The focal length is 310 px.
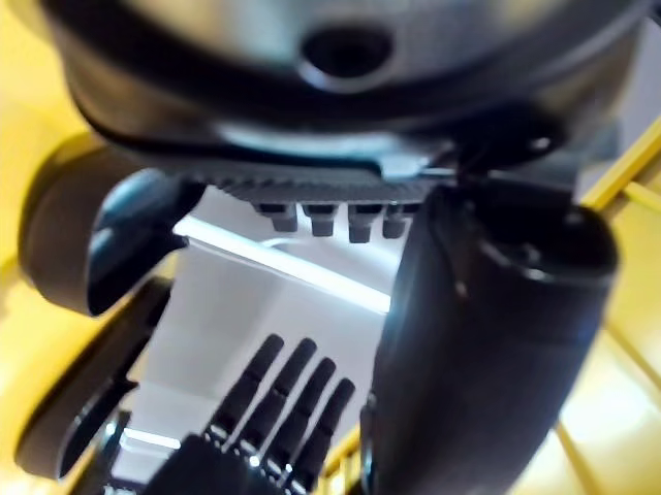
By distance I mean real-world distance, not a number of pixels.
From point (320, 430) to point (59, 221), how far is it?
0.676ft

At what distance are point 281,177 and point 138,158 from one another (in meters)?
0.03

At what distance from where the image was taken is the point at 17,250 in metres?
0.19

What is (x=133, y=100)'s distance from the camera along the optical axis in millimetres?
43

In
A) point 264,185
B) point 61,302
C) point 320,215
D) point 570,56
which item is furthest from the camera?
point 61,302

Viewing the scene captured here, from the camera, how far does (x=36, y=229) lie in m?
0.18

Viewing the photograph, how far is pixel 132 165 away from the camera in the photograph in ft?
0.69

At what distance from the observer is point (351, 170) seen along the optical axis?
59mm

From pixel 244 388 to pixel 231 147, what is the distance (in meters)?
0.20

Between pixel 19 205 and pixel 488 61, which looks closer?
pixel 488 61

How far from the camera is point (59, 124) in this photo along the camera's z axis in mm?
181

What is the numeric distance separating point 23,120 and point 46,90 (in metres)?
0.02

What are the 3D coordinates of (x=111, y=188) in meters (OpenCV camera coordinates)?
(-0.145, -0.047, 0.192)

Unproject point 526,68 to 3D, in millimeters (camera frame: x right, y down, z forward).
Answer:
(23, -25, 40)

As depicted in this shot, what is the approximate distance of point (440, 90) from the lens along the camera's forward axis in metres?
0.04

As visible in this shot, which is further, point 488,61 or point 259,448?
point 259,448

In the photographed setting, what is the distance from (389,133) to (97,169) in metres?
0.22

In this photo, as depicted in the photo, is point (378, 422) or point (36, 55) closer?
point (378, 422)

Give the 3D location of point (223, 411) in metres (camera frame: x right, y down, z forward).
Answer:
(-0.077, 0.095, 0.199)

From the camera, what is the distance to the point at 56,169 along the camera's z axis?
18.4 cm

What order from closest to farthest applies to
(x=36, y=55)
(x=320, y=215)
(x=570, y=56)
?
(x=570, y=56) → (x=320, y=215) → (x=36, y=55)

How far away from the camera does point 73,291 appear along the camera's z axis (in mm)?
202

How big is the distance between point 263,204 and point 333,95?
0.06m
